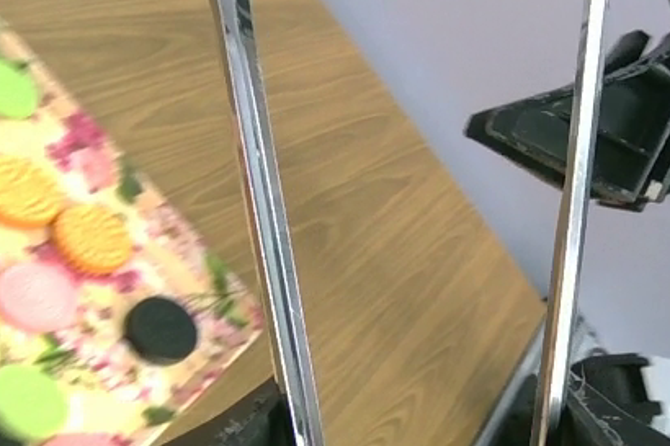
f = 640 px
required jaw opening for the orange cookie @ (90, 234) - 45 millimetres
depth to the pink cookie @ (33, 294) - 367 millimetres
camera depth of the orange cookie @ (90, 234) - 406 millimetres
